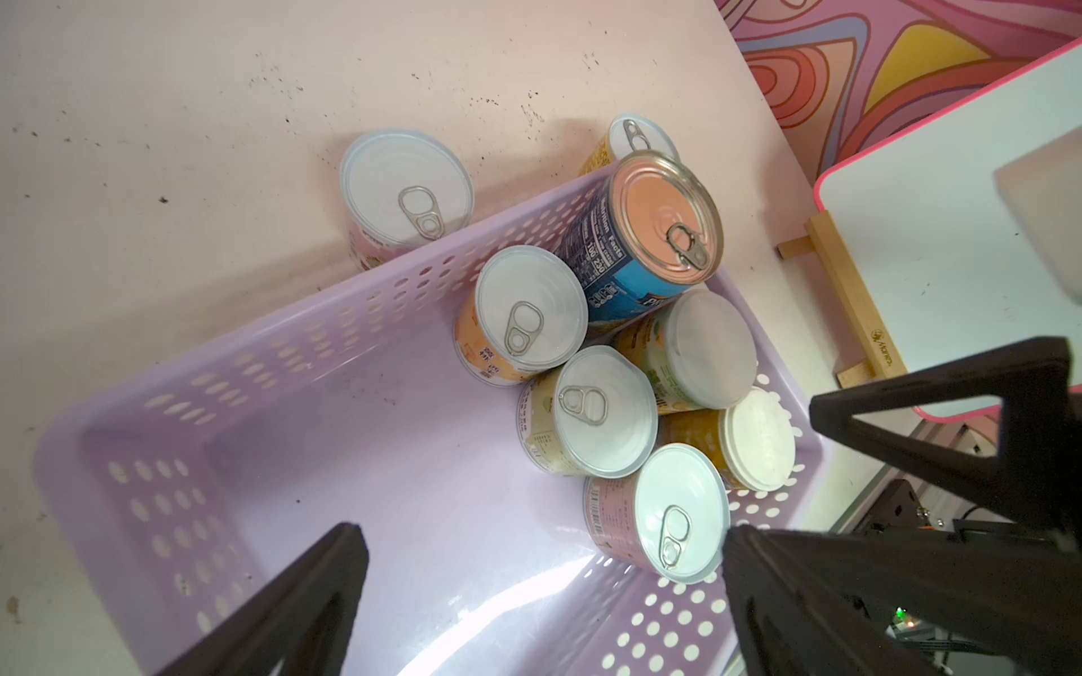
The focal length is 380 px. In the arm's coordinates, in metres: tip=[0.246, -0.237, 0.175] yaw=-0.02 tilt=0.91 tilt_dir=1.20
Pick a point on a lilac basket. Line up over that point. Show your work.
Lilac basket: pixel (280, 361)
Spot straight below the gripper: (437, 510)
Offset right in the picture ≈ -0.088 m
Offset up in the picture ≈ 0.065 m
Picture right, in the arm's axes = (cos(yaw), sin(yaw)) = (cos(-0.02), sin(-0.02)) = (1.000, -0.020)
Picture up, in the arm's axes = (-sin(yaw), cos(yaw)) = (0.020, 1.000)
Move = offset right · picture right + offset up · picture up = -0.088 · (1.000, -0.020) + 0.065 · (0.020, 1.000) = (-0.087, 0.067) m
Goal = tip + move = (0.246, -0.237) + (-0.087, 0.067) = (0.159, -0.170) m
Distance to move = √((-0.087)² + 0.067²) = 0.110 m
Lined up before moving (within 0.02 m)? 0.110 ≥ 0.02, so no
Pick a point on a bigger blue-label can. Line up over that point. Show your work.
Bigger blue-label can: pixel (638, 252)
Spot straight below the gripper: (437, 510)
Offset right in the picture ≈ 0.079 m
Offset up in the picture ≈ 0.128 m
Picture right, in the arm's axes = (cos(yaw), sin(yaw)) = (cos(-0.02), sin(-0.02)) = (1.000, -0.020)
Picture up, in the arm's axes = (-sin(yaw), cos(yaw)) = (0.020, 1.000)
Move = offset right · picture right + offset up · picture up = 0.079 · (1.000, -0.020) + 0.128 · (0.020, 1.000) = (0.082, 0.126) m
Goal = tip + move = (0.246, -0.237) + (0.082, 0.126) = (0.328, -0.111) m
Distance to move = √(0.082² + 0.126²) = 0.150 m
Lined up before moving (within 0.02 m)? 0.150 ≥ 0.02, so no
